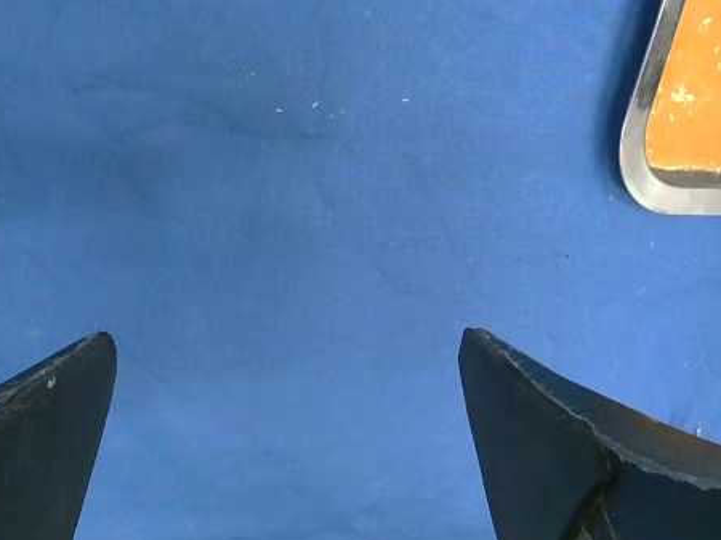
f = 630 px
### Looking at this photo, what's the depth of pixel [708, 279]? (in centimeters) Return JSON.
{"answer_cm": 29.8}

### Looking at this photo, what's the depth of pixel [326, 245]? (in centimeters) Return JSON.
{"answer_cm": 22.0}

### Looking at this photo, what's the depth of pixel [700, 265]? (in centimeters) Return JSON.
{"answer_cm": 29.2}

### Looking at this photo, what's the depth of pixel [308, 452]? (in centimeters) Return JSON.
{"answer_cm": 25.7}

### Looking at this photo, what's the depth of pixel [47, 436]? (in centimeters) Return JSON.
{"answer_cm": 10.7}

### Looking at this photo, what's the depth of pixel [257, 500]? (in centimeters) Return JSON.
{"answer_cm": 25.8}

